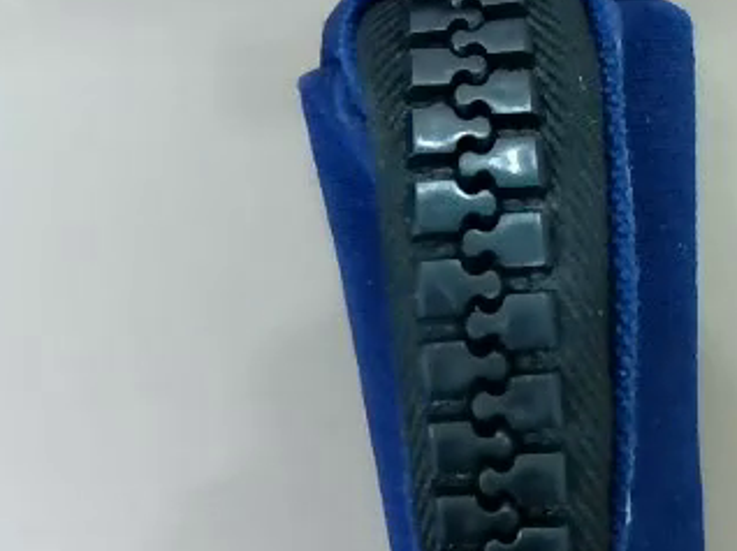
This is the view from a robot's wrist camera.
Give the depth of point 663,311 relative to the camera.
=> Looks like 14.3 cm.
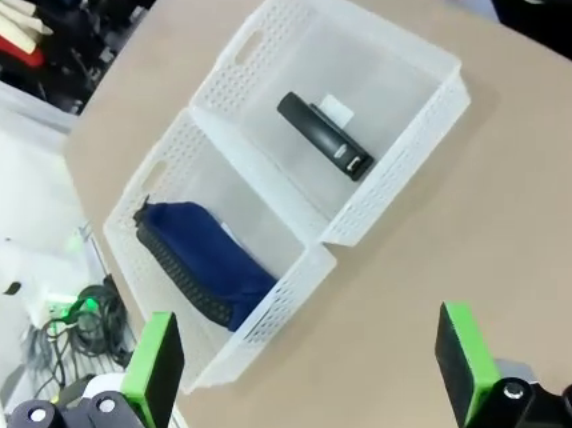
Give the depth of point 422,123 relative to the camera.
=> Looks like 40.8 cm.
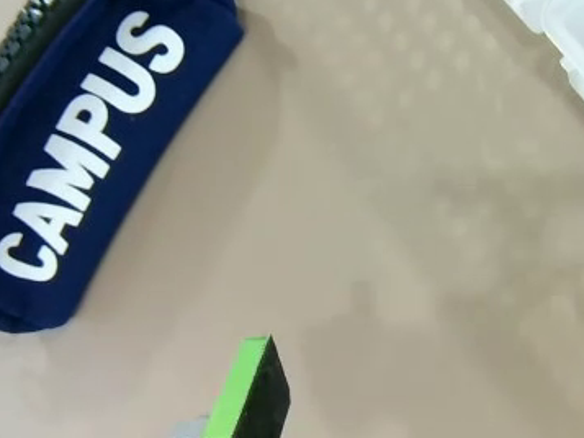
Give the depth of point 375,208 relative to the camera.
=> Looks like 25.6 cm.
